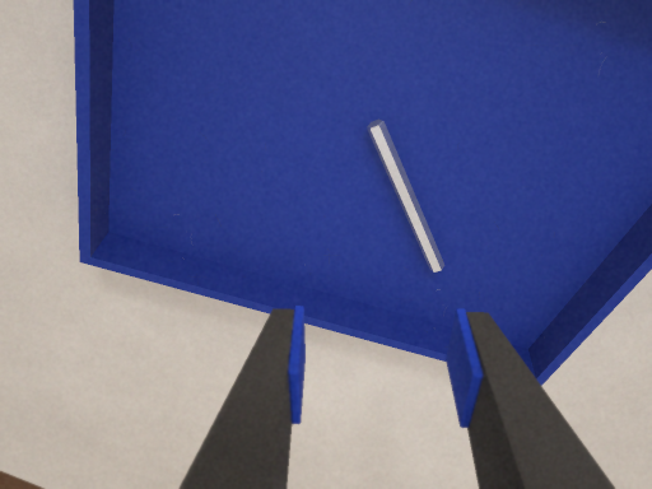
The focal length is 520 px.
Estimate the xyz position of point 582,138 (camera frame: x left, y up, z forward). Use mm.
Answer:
(-86, 36, 174)

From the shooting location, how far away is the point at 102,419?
1.048 feet

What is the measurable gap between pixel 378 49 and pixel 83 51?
8.9 centimetres

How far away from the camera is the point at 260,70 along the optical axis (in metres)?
0.170

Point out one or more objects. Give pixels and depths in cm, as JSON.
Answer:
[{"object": "tray", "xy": [302, 186], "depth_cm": 19.6}]

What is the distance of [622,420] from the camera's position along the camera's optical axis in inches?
10.64

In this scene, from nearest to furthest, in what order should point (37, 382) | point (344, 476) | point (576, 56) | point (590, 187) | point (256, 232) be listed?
1. point (576, 56)
2. point (590, 187)
3. point (256, 232)
4. point (37, 382)
5. point (344, 476)

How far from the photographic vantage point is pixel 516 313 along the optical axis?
0.226m

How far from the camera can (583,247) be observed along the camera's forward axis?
201 millimetres

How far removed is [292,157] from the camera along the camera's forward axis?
189mm

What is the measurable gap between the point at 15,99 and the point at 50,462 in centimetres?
28.0

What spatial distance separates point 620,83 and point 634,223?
0.187 feet

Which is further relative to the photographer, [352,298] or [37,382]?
[37,382]

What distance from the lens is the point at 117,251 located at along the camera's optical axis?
21.3 centimetres

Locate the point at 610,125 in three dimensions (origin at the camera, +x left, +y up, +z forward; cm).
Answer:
(-9.3, 3.9, 17.0)

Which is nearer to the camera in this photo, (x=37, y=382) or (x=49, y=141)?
(x=49, y=141)

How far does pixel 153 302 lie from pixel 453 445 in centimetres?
18.7

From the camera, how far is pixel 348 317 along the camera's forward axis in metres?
0.222
